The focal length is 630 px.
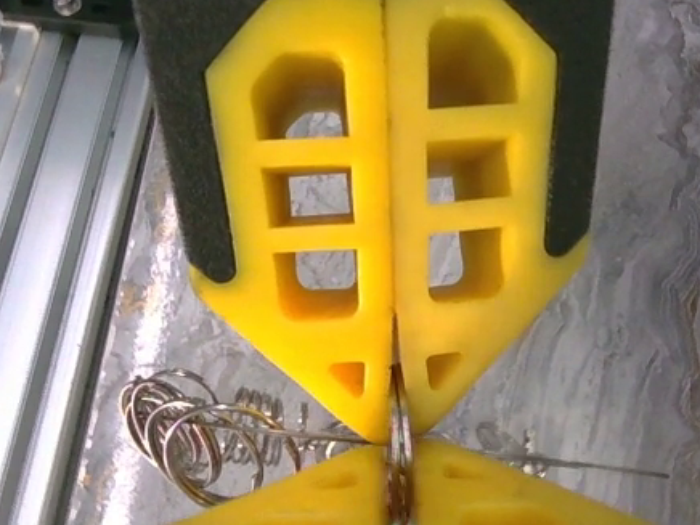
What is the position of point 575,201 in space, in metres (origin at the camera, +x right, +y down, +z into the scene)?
(0.029, -0.008, 0.079)

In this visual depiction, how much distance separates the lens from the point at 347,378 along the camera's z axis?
0.293ft

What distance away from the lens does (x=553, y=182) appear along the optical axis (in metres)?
0.078

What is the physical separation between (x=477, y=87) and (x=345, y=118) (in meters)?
0.020

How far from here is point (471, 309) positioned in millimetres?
84

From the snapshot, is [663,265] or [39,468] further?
[663,265]

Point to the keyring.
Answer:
(397,469)

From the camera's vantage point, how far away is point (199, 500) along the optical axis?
0.810ft

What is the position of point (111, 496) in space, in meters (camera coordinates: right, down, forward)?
(-0.093, 0.091, 0.254)

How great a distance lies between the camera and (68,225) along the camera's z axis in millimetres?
292

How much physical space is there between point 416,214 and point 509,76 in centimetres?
2.0

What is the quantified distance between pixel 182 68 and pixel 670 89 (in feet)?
1.042

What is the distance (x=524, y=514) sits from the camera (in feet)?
0.233

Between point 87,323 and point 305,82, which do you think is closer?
point 305,82

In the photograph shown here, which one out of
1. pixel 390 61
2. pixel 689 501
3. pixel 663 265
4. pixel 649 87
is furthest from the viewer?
pixel 649 87

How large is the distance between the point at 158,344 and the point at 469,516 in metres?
0.223

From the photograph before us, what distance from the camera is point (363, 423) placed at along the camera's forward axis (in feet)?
0.295

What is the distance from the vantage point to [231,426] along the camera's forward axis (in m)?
0.259
